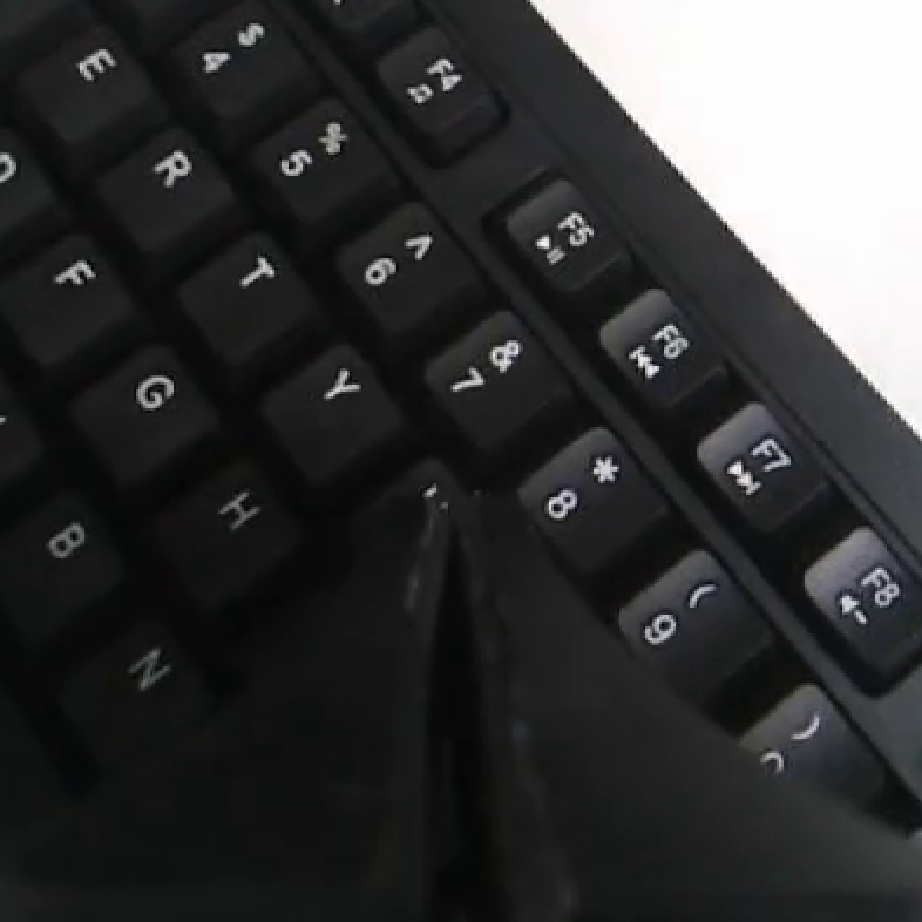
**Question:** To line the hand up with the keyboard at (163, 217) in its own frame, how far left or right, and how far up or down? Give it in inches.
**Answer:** 1.4 inches left, then 1.3 inches up.

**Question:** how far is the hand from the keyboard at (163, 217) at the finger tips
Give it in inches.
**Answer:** 2.7 inches.

